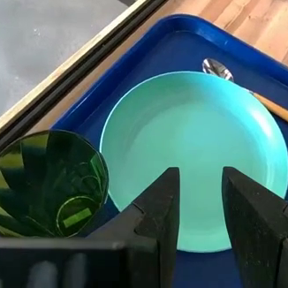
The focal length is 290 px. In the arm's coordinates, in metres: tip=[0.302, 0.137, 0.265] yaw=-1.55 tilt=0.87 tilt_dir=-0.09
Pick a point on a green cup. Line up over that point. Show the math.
Green cup: at (48, 187)
Spot straight below the gripper: (158, 257)
Gap right in the image ≈ -0.119 m
Gap up in the image ≈ 0.055 m
Image right, in the arm's axes = (cos(yaw), sin(yaw)) = (cos(-1.55), sin(-1.55)) = (0.021, -1.000)
Image up, in the arm's axes = (-sin(yaw), cos(yaw)) = (1.000, 0.021)
Move = gap right × image right + gap up × image up = -0.119 × (0.021, -1.000) + 0.055 × (1.000, 0.021) = (0.053, 0.120) m
New position = tip + move = (0.302, 0.137) + (0.053, 0.120) = (0.355, 0.257) m
Length of the move = √(0.053² + 0.120²) = 0.131 m
Already lined up (within 0.02 m)? 0.131 ≥ 0.02, so no
